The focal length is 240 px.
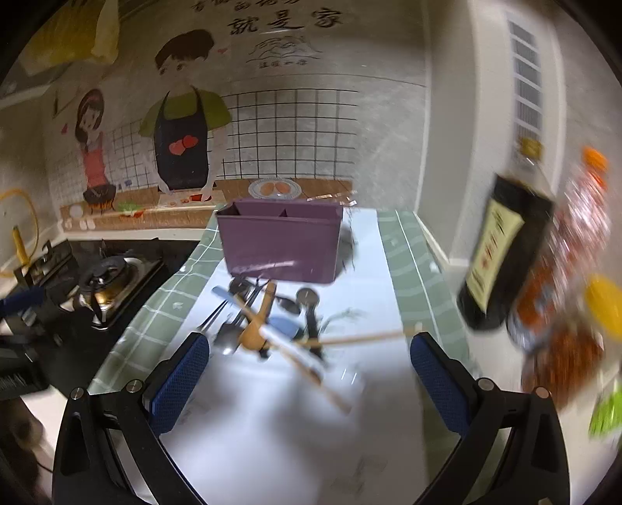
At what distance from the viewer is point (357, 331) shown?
29.5cm

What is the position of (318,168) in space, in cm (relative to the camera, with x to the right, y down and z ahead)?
(1.8, -19.9, 46.7)

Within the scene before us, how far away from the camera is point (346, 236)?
18.77 inches

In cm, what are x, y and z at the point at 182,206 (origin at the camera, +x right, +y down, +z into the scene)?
(-32.6, -14.8, 53.8)

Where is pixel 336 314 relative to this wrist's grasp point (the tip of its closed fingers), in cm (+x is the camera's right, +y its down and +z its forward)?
(3.5, 3.3, 19.1)

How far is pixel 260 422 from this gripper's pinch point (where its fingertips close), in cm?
13.9

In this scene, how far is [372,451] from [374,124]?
1.685 ft

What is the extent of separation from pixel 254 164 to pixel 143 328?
0.38m

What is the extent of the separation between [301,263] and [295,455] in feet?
0.85

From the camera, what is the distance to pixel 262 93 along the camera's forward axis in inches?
15.13

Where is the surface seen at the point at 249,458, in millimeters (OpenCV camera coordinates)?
(-54, 174, 155)

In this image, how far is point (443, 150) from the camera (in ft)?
1.09

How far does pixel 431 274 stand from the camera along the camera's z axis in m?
0.34

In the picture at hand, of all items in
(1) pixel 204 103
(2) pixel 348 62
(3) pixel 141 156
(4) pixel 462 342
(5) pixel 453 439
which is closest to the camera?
(5) pixel 453 439

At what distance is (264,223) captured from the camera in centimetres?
32.8

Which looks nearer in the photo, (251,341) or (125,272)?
(251,341)

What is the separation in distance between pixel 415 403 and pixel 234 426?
0.601 ft

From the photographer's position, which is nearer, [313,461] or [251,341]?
[313,461]

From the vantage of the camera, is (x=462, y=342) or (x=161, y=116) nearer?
(x=462, y=342)

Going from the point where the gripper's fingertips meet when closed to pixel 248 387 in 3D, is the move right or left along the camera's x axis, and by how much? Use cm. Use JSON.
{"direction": "left", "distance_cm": 6.7}

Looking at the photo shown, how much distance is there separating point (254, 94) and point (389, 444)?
0.59 m

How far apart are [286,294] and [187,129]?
0.43m

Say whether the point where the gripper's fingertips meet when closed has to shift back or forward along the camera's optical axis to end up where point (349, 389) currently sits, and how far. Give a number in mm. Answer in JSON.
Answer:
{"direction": "forward", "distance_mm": 93}

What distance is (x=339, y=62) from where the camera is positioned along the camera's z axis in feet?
1.11

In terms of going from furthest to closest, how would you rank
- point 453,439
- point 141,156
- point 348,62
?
point 141,156, point 348,62, point 453,439

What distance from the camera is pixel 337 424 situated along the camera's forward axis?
0.622ft

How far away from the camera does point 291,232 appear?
33.0 cm
